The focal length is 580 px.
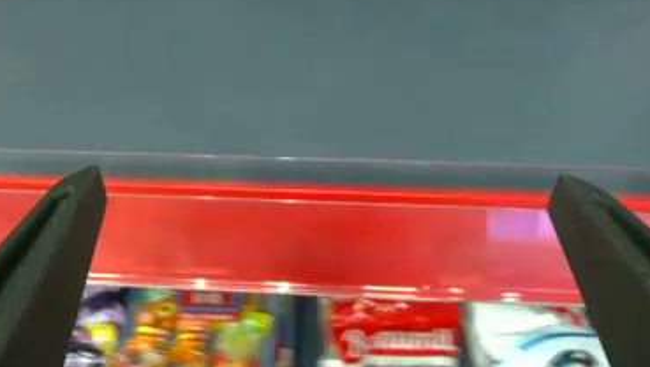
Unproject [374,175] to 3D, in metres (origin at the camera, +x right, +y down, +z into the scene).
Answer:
(0.015, -0.002, 0.183)

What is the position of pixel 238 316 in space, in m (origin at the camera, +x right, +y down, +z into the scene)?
(-0.072, 0.111, 0.475)

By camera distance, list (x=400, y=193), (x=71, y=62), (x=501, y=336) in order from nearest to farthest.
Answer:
1. (x=400, y=193)
2. (x=71, y=62)
3. (x=501, y=336)

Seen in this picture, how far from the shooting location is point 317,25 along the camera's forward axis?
0.234 metres

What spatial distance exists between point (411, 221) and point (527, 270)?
0.134 ft

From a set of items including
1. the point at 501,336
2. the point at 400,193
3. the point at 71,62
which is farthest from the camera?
the point at 501,336

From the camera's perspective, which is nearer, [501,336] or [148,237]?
[148,237]

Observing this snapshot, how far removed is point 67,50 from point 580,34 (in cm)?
19.7

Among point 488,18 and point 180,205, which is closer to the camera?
point 180,205

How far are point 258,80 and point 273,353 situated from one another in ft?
1.016

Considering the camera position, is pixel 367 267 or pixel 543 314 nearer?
pixel 367 267

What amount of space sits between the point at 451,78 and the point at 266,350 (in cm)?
31.6

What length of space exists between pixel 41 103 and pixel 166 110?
4.6cm

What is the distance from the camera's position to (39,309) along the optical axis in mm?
89

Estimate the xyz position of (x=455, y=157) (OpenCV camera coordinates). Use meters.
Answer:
(0.040, -0.008, 0.183)

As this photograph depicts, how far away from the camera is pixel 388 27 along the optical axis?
0.233m

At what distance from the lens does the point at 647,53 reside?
223 mm

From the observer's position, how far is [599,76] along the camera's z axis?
213 millimetres

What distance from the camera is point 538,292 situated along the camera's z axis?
18.9 cm

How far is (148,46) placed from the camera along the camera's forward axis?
22.3cm

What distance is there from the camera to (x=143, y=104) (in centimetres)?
19.9

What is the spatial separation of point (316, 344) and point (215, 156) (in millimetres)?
343

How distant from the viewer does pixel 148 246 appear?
18.5 cm
